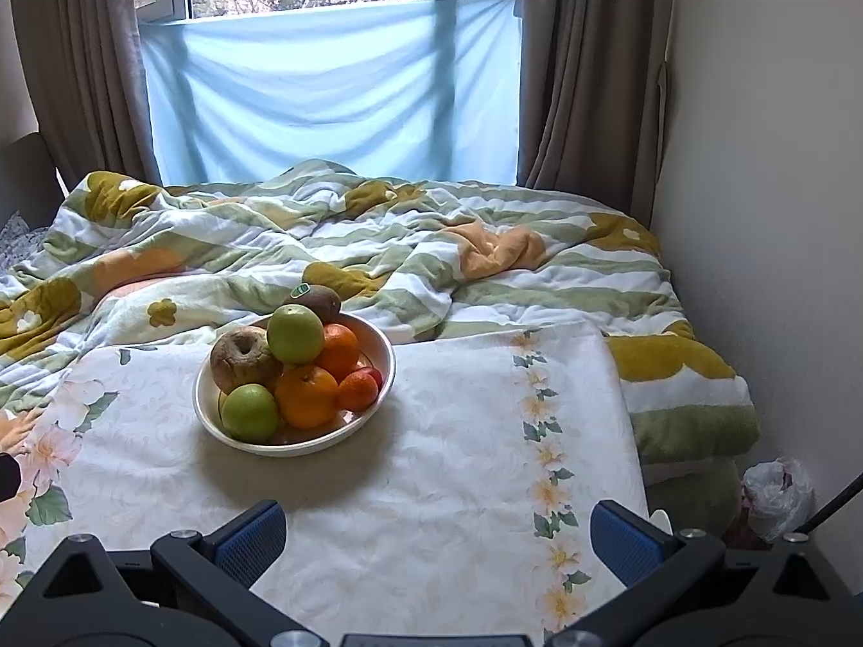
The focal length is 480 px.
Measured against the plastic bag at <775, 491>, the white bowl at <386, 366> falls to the left in the image.
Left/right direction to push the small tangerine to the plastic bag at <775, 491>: right.
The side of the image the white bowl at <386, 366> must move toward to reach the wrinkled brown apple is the left.
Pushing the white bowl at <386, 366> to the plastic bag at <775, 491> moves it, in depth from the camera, farther
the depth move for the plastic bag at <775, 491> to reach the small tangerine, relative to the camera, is closer
